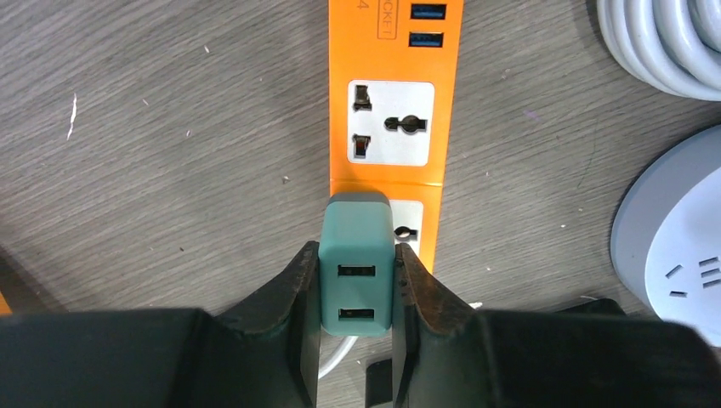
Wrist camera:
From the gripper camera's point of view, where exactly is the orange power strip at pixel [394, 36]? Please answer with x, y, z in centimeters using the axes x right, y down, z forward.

[1.3, -6.3, 13.6]

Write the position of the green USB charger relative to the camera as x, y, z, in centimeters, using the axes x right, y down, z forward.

[-0.1, 1.4, 12.0]

